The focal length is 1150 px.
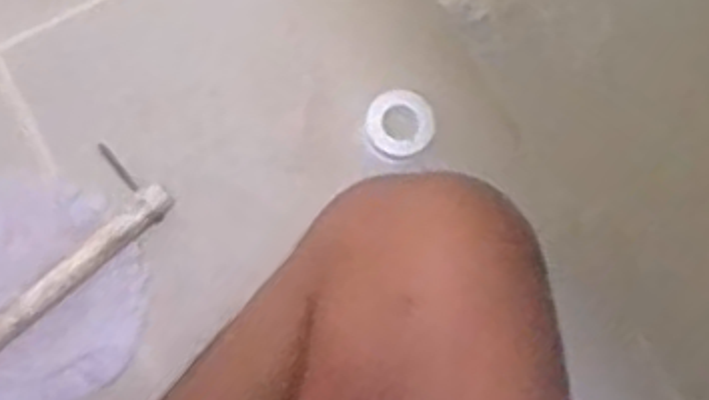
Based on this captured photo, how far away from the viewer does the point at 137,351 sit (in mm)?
797

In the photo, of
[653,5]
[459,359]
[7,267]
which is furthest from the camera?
[653,5]

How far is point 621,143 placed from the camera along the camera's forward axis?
85.8 cm

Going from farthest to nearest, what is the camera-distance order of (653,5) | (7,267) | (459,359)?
(653,5), (7,267), (459,359)

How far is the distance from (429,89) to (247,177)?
0.147 m

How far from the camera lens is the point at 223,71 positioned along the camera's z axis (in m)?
0.840

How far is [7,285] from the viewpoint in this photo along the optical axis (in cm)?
79.1

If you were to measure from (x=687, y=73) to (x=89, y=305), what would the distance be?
47.4cm

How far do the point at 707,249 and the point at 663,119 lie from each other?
10.2cm

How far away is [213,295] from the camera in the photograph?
80.8 centimetres

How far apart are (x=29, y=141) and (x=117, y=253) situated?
0.107 metres

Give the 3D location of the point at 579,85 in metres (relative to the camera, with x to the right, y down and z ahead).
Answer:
(0.168, -0.086, 0.860)

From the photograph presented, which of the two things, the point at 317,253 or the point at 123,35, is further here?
the point at 123,35

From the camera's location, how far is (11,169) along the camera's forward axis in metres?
0.816

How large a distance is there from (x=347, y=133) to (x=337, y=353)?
0.745 ft

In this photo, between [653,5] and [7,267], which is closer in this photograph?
[7,267]

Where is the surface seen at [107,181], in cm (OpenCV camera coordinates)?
(-17.8, -1.4, 82.1)

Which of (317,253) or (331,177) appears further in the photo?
(331,177)

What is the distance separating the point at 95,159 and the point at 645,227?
406 millimetres

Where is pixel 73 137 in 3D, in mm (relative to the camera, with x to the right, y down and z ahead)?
(-204, -46, 823)

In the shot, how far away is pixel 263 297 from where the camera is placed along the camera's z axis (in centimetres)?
70.6

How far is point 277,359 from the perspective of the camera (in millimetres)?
671

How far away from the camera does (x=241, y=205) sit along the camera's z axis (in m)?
0.820
